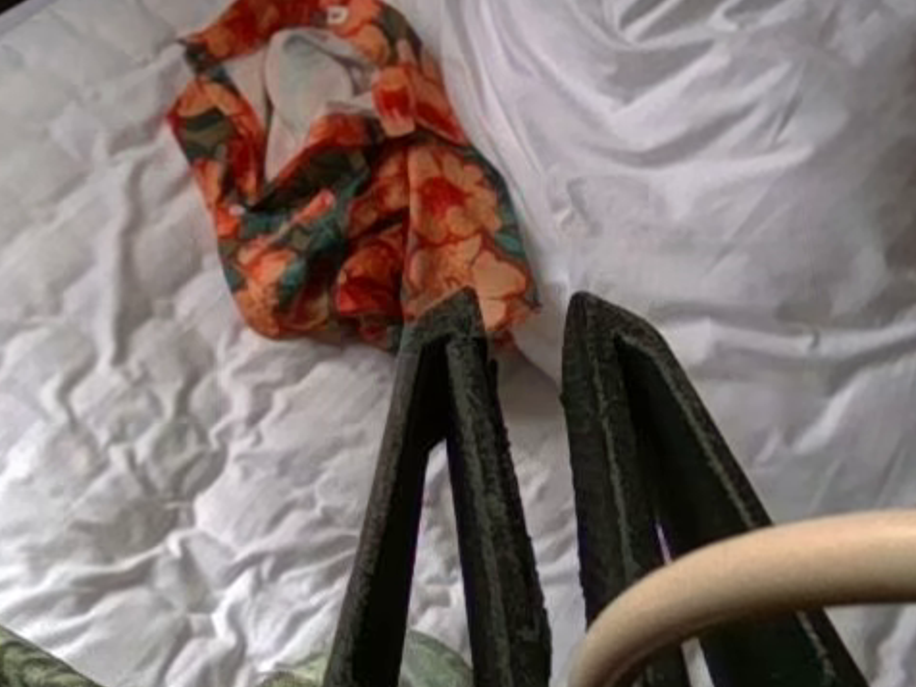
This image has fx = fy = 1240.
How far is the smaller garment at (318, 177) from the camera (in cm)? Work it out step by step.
Real span ≈ 22.2 cm
Opposite edges: (213, 216), (459, 126)
Span in the image = sqrt((459 - 213)^2 + (216 - 126)^2) = 262 px
Distance = focal length * real span / span in the image = 1240 * 22.2 / 262 = 105.1 cm
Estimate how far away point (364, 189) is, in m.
0.983
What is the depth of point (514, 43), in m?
1.040
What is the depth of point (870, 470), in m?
0.961
